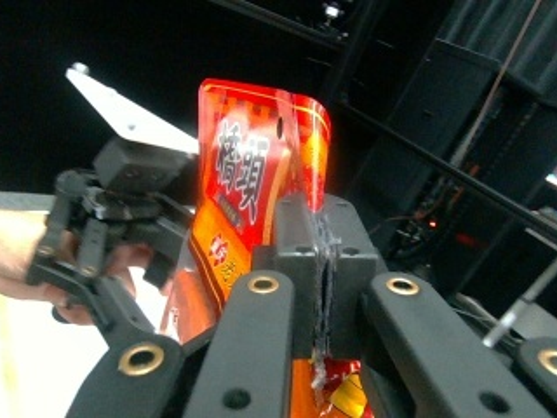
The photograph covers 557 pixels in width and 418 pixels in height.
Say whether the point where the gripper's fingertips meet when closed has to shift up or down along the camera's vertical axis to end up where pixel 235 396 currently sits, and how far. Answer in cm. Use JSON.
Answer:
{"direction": "down", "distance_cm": 1.8}

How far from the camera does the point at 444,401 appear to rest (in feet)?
0.159

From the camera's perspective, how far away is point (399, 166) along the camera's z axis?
170.4 cm

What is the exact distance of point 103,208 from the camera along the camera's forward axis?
22.4 cm

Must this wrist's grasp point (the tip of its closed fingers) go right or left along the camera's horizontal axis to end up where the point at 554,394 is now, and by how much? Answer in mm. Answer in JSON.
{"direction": "right", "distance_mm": 30}

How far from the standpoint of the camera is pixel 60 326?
1.371ft

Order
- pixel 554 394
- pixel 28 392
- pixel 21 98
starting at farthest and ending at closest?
1. pixel 21 98
2. pixel 28 392
3. pixel 554 394

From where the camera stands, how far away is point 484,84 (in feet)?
4.829

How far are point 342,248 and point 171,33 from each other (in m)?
1.278

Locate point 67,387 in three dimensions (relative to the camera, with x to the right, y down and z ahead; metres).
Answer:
(-0.206, 0.174, 0.364)

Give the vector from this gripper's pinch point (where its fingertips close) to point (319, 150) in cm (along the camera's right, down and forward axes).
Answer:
(0.5, -2.4, 0.0)

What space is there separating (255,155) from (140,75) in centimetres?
121.1

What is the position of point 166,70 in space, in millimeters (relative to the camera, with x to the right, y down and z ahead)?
(-368, -454, 1231)

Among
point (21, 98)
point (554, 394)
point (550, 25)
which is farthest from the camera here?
point (550, 25)

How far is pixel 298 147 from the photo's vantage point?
119 mm

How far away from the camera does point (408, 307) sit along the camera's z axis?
6.7cm

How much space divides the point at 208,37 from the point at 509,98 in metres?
1.530

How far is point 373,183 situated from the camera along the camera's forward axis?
1782 mm

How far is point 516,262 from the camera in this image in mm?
1961

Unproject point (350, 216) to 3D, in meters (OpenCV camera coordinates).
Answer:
(0.019, 0.002, 0.098)

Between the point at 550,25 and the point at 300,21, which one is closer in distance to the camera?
the point at 300,21

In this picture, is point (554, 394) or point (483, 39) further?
point (483, 39)

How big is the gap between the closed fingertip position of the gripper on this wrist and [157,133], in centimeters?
15.4

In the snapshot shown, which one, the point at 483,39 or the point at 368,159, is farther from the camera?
the point at 483,39

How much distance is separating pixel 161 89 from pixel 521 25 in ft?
6.350

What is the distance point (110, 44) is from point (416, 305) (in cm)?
127.4

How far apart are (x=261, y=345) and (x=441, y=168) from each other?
1.314m
